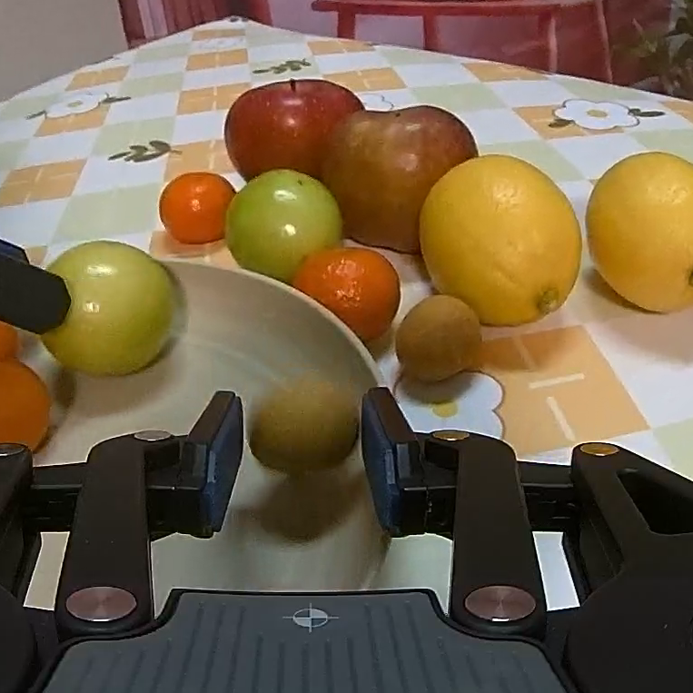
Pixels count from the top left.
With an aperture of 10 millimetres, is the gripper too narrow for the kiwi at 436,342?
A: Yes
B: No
A: Yes
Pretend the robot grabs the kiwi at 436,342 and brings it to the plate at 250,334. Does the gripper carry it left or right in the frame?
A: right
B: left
B: left
